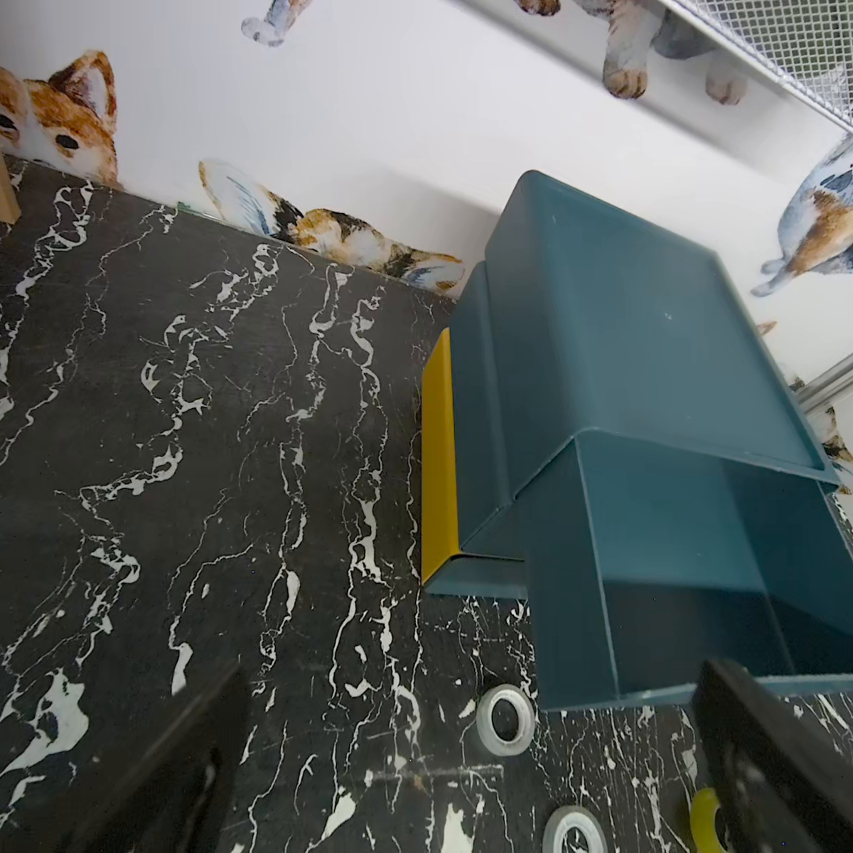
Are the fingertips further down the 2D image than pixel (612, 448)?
Yes.
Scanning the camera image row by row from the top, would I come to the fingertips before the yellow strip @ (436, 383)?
No.
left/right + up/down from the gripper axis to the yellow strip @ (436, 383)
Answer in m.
It's 0.035 m to the left and 0.078 m down.
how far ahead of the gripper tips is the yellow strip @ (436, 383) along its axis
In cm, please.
Roughly 32.8 cm ahead of the tips.
